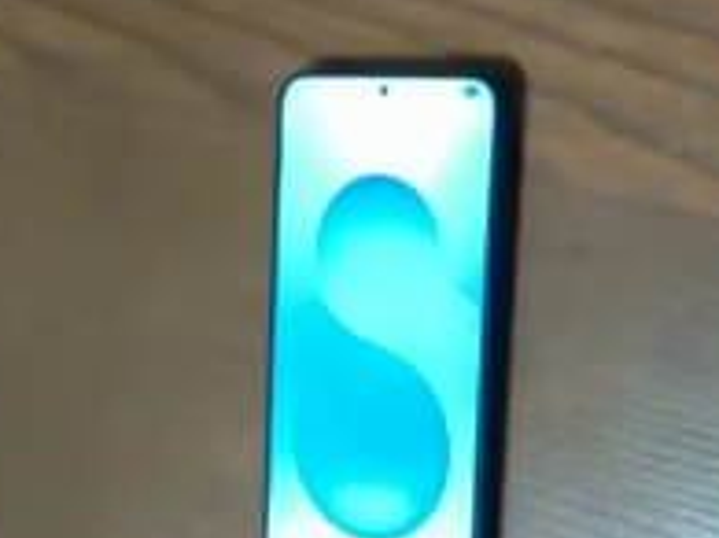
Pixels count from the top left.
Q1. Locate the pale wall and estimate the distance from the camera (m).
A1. no pale wall in this image

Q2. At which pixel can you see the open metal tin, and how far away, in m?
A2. no open metal tin in view

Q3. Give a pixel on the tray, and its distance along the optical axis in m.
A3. can't see any tray

